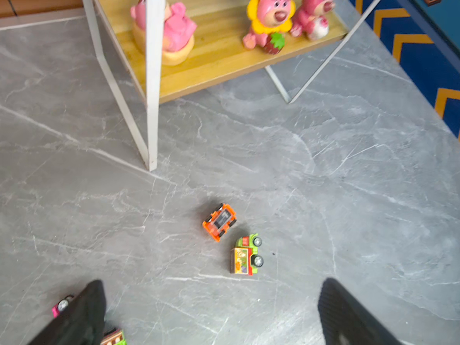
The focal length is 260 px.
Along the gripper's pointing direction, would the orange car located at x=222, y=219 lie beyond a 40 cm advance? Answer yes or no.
No
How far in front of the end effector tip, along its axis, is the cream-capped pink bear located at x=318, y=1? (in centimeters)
25.6 cm
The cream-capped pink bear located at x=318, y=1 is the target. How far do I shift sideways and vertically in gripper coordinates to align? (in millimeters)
117 mm to the right, 92 mm up
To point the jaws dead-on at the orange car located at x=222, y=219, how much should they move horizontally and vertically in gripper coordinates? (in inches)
0.5 in to the right, 5.9 in down
